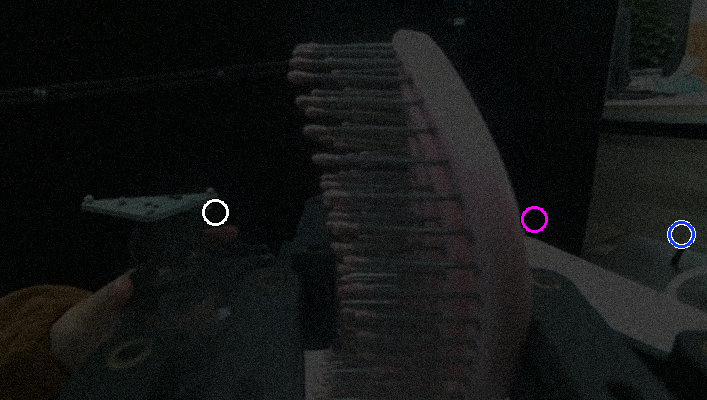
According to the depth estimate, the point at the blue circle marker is 50.2 in from the camera.
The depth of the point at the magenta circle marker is 55.3 in.
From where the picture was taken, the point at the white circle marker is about 48.5 in away.
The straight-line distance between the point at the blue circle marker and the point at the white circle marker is 64.2 in.
